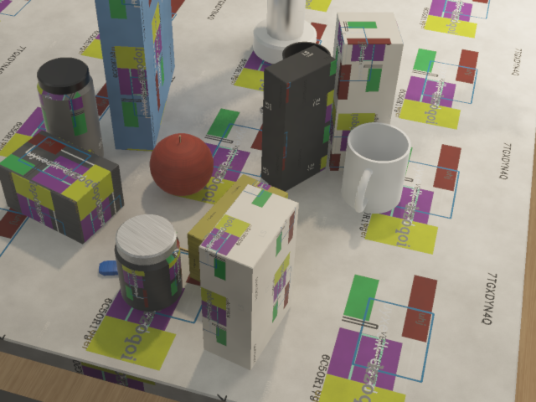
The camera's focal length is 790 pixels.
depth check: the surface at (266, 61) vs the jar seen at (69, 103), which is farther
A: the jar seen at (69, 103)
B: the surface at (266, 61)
B: the surface at (266, 61)

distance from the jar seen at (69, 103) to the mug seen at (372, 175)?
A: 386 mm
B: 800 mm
A: 386 mm

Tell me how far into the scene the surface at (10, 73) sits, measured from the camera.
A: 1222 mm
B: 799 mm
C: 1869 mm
A: 1222 mm

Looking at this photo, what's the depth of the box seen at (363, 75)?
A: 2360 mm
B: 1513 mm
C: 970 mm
C: 970 mm

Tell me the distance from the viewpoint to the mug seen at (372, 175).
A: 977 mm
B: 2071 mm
A: 977 mm

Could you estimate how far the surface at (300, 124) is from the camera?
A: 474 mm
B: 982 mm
B: 982 mm

